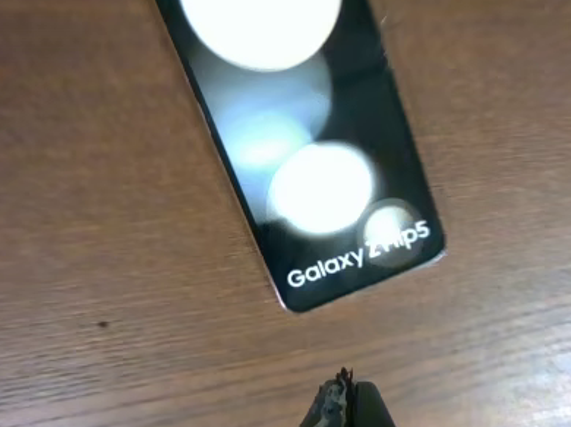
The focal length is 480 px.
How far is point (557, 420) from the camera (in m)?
0.23
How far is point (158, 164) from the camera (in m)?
0.18
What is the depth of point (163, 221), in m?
0.19
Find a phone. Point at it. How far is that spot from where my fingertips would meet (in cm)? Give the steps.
Where the fingertips would meet: pixel (353, 407), depth: about 9.5 cm
Phone: pixel (274, 34), depth: about 17.9 cm
Ahead = object depth - fingertip depth = 17.9 - 9.5 = 8.4 cm
Right of the fingertips: about -3.1 cm
Down from the fingertips: about -11.1 cm
Distance = sqrt(ahead^2 + right^2 + down^2) = sqrt(8.4^2 + (-3.1)^2 + (-11.1)^2) = 14.3 cm
